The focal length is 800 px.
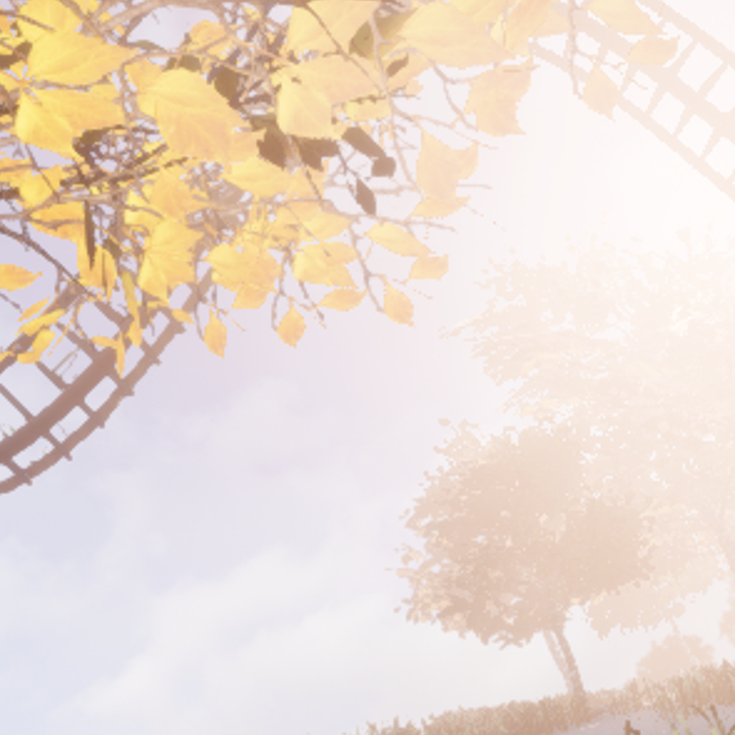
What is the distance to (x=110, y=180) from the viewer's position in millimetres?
5306

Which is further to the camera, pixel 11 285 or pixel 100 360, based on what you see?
pixel 100 360

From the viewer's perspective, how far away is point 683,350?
35.6 m

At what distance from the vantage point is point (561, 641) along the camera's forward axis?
98.7 feet

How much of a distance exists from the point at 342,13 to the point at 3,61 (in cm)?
405

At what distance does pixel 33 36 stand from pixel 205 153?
894 mm

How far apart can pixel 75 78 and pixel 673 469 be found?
41856 mm

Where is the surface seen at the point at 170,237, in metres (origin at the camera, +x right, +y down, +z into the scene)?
(-1.25, -0.78, 5.52)

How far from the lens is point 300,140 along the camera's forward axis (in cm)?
505

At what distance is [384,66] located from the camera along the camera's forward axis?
5.06 m

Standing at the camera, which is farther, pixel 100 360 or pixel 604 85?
pixel 100 360

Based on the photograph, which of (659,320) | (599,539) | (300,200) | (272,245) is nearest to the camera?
(300,200)

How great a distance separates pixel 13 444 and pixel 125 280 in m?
11.1

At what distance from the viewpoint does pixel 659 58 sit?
603cm

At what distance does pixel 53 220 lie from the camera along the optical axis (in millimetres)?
5177

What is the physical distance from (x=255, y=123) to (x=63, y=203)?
1245 mm

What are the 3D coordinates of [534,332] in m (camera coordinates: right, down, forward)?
(9.73, -1.69, 46.03)

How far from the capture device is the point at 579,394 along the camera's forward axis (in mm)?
40800

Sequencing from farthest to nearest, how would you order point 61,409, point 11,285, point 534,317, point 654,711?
1. point 534,317
2. point 654,711
3. point 61,409
4. point 11,285

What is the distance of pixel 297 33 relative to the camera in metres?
4.58

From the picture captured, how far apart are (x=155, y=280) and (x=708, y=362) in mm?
33864

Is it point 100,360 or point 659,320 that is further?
point 659,320

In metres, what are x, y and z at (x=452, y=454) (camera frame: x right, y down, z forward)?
(5.75, 6.01, 52.00)
